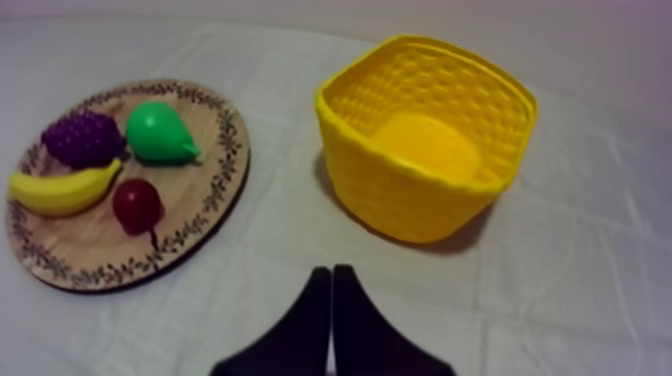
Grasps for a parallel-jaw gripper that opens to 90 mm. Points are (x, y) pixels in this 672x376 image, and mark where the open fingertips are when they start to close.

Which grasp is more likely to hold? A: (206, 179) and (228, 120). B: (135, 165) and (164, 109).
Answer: B

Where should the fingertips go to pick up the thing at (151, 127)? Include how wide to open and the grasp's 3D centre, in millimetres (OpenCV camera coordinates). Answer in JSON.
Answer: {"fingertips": [[123, 138], [199, 134]], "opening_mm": 88, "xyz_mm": [-196, -56, 374]}

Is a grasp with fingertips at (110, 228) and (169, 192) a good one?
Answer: Yes

